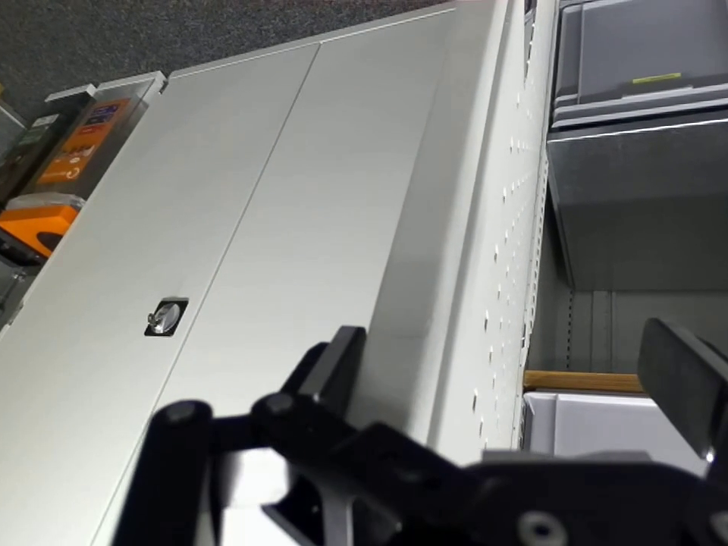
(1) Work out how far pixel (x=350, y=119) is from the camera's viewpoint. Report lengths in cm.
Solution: I'd estimate 131 centimeters.
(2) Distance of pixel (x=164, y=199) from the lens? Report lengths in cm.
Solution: It's 146 centimeters away.
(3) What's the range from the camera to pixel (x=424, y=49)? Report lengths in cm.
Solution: Approximately 135 centimeters.
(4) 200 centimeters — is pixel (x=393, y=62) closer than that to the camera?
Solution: yes
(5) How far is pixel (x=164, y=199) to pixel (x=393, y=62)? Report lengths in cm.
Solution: Just about 73 centimeters.
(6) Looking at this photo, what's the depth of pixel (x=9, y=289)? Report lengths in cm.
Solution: 209 centimeters, roughly.
